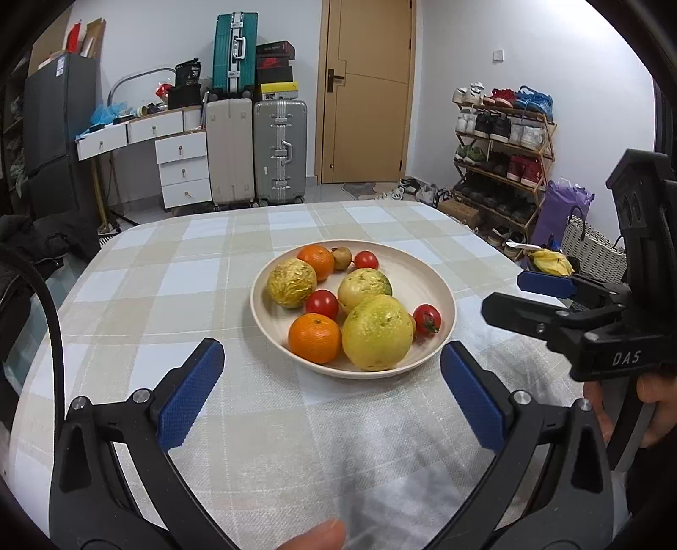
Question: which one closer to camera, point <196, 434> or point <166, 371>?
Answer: point <196, 434>

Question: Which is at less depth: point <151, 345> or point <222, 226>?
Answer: point <151, 345>

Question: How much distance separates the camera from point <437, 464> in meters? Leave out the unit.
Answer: 0.142

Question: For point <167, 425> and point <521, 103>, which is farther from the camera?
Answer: point <521, 103>

